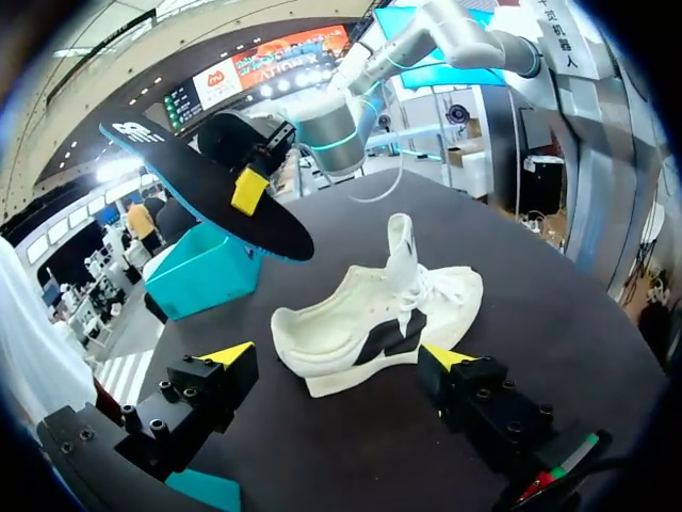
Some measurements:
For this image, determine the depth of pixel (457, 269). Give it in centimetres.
28.9 centimetres

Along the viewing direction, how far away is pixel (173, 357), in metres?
0.381 metres

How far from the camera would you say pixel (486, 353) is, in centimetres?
22.8 centimetres

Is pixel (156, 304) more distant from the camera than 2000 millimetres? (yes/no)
no

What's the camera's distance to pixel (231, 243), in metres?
0.463 metres

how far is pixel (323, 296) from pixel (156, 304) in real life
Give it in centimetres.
135.1 centimetres

